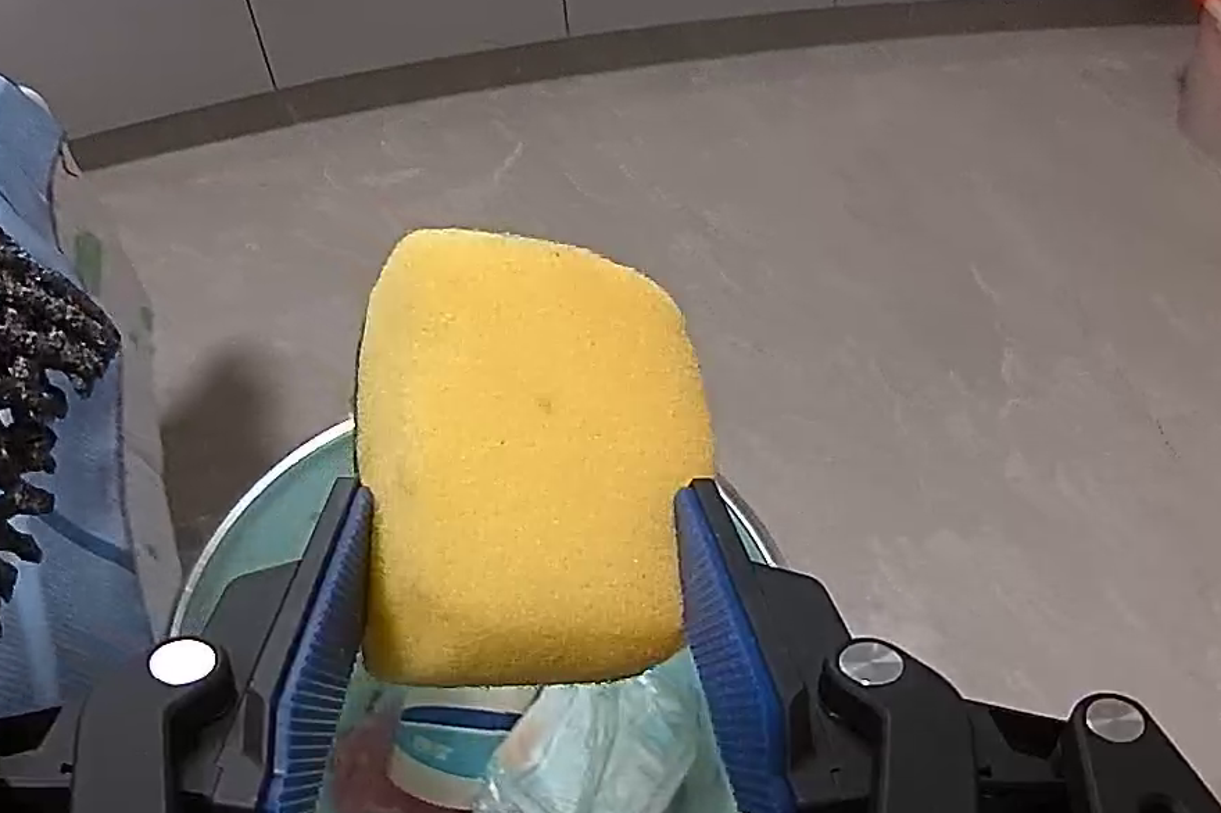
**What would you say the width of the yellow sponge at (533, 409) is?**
0.053 meters

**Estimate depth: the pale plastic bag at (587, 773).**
0.338 meters

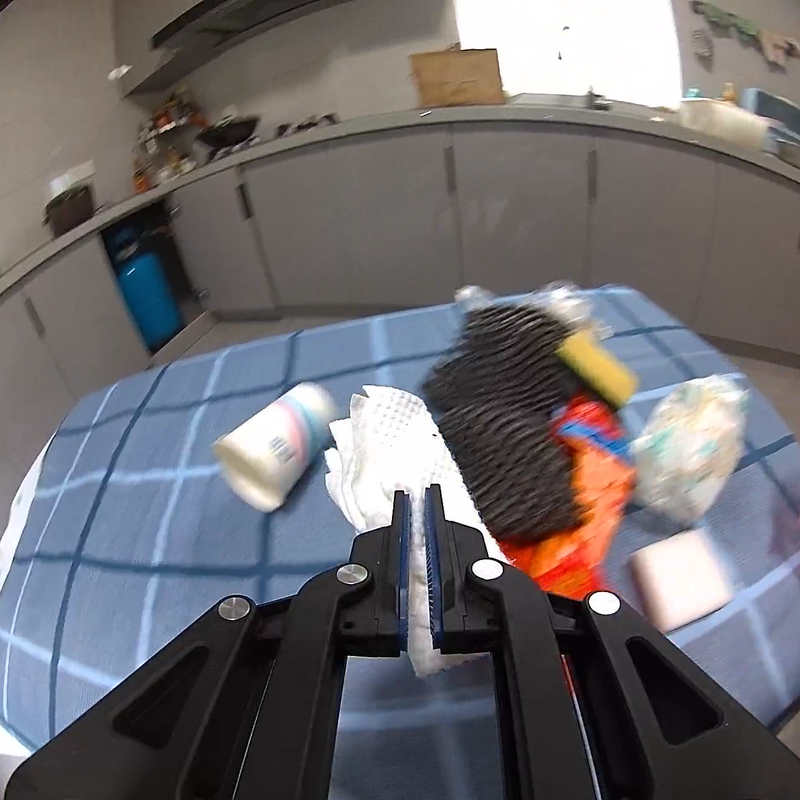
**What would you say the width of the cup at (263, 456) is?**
0.057 meters

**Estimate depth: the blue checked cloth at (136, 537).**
0.258 meters

